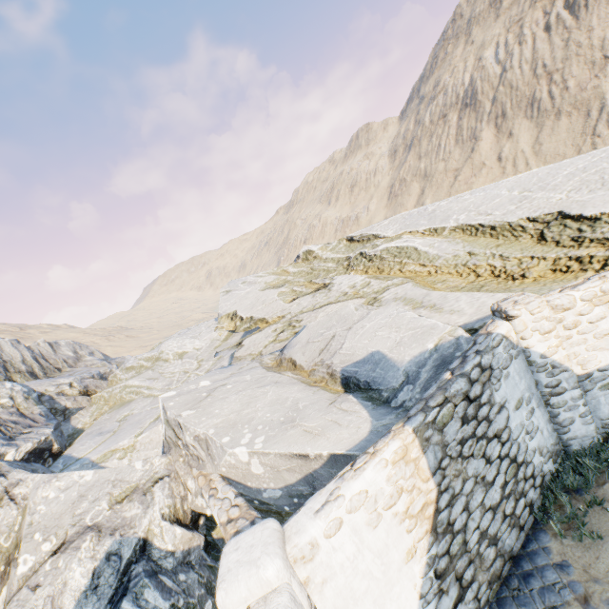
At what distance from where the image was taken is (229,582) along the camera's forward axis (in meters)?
2.96

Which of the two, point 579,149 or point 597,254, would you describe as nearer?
point 597,254

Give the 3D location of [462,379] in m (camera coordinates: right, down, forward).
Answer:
(2.52, 1.19, 4.84)

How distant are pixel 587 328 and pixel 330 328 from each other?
5.07m

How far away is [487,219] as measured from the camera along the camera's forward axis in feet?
34.1

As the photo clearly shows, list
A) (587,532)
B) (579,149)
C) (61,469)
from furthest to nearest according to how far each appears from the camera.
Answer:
(579,149)
(61,469)
(587,532)

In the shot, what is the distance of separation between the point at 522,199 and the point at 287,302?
9125 mm

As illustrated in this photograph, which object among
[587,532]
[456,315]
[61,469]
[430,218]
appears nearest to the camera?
[587,532]

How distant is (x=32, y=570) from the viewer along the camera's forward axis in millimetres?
5234

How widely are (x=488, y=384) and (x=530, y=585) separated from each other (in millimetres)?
2850

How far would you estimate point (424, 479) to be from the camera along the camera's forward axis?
13.8 ft

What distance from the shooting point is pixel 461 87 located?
5172 centimetres

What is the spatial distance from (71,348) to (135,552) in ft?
86.4

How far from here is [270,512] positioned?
6.05 meters

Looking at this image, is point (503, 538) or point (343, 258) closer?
point (503, 538)

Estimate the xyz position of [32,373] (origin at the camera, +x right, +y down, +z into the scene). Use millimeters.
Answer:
(-17342, 4404, 19438)

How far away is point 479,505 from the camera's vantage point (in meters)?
4.63

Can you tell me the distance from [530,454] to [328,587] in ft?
14.1

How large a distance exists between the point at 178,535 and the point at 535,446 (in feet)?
22.0

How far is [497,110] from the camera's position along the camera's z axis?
1640 inches

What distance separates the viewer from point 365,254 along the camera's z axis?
41.9 feet

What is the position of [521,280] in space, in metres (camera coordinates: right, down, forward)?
(6.49, -0.72, 9.09)

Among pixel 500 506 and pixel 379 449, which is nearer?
pixel 379 449
